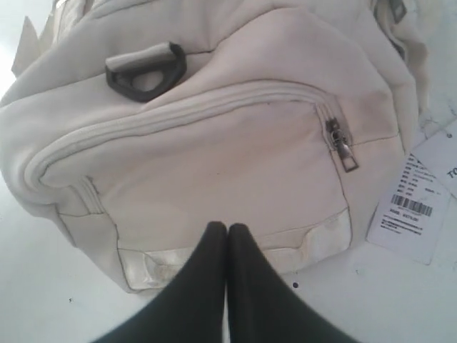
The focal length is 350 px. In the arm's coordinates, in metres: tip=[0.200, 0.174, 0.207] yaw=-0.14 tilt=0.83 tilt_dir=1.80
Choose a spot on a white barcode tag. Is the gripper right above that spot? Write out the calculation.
White barcode tag: pixel (407, 224)
Going straight down, the gripper lands at: (310, 285)
Error right in the image ≈ 0.081 m
Error up in the image ≈ 0.046 m
Image right, in the arm's axes = (cos(yaw), sin(yaw)) = (cos(-0.14), sin(-0.14)) = (0.990, -0.140)
Image up, in the arm's axes = (-sin(yaw), cos(yaw)) = (0.140, 0.990)
Move = error right × image right + error up × image up = 0.081 × (0.990, -0.140) + 0.046 × (0.140, 0.990) = (0.087, 0.034) m
New position = tip + move = (0.200, 0.174) + (0.087, 0.034) = (0.287, 0.208) m
Distance to move = √(0.087² + 0.034²) = 0.093 m
Lined up (within 0.02 m)? 0.093 ≥ 0.02, so no
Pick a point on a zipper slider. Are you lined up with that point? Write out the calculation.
Zipper slider: pixel (350, 162)
Going straight down, the gripper lands at: (310, 285)
Error right in the image ≈ 0.044 m
Error up in the image ≈ 0.072 m
Image right, in the arm's axes = (cos(yaw), sin(yaw)) = (cos(-0.14), sin(-0.14)) = (0.990, -0.140)
Image up, in the arm's axes = (-sin(yaw), cos(yaw)) = (0.140, 0.990)
Move = error right × image right + error up × image up = 0.044 × (0.990, -0.140) + 0.072 × (0.140, 0.990) = (0.054, 0.065) m
New position = tip + move = (0.200, 0.174) + (0.054, 0.065) = (0.254, 0.239) m
Distance to move = √(0.054² + 0.065²) = 0.085 m
Lined up (within 0.02 m)? 0.085 ≥ 0.02, so no
